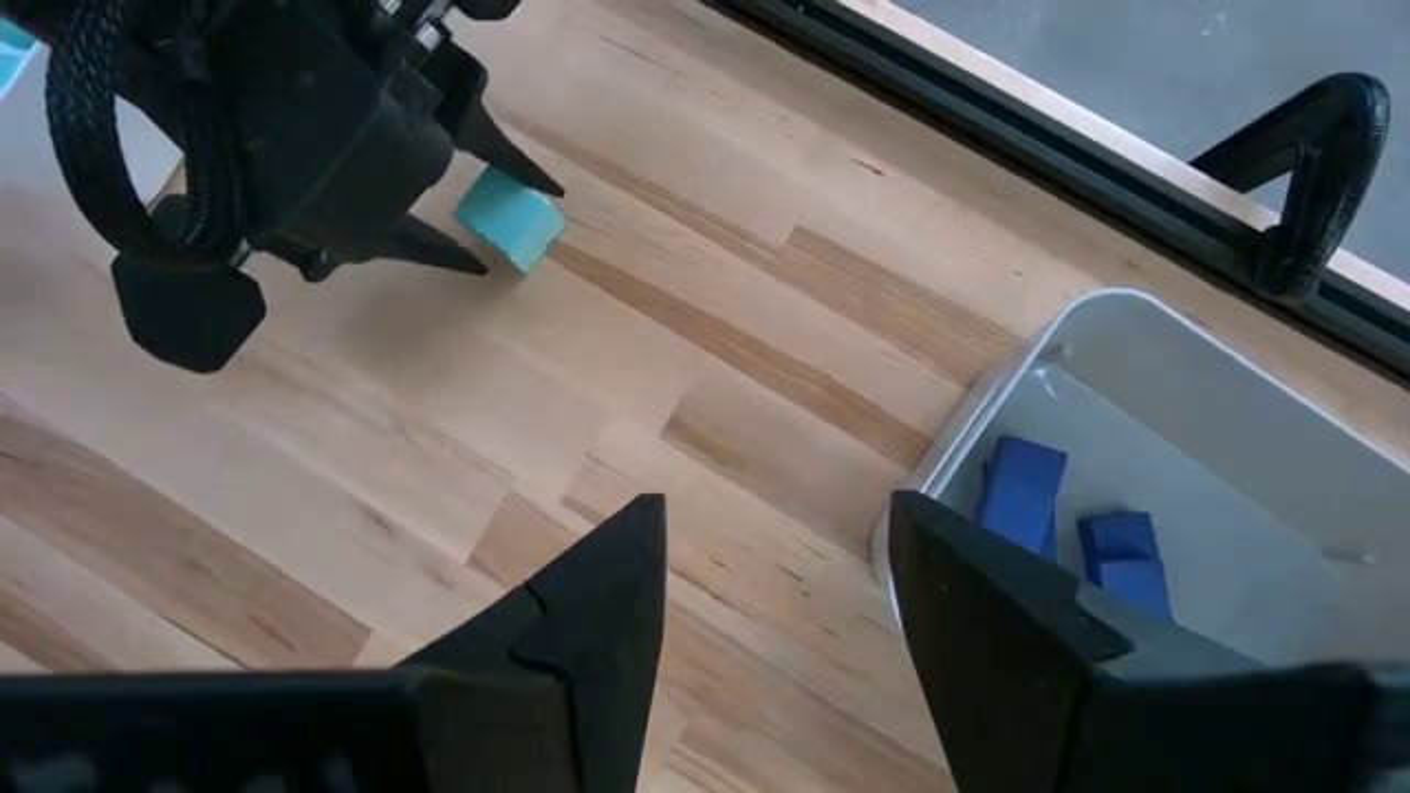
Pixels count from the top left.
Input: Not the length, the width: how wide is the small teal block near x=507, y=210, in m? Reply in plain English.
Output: A grasp on the small teal block near x=507, y=210 requires a jaw opening of about 0.028m.
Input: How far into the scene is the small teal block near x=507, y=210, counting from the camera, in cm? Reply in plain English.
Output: The camera sees the small teal block near x=507, y=210 at a depth of 29.6cm.
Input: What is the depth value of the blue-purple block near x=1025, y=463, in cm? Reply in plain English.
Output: From where the picture was taken, the blue-purple block near x=1025, y=463 is about 28.4cm away.
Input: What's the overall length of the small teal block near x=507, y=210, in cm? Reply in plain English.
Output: A ruler laid along the small teal block near x=507, y=210 would read about 4.0cm.
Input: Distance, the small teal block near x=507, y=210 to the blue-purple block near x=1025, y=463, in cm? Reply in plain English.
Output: As the crow flies, the small teal block near x=507, y=210 to the blue-purple block near x=1025, y=463 is 23.5cm.
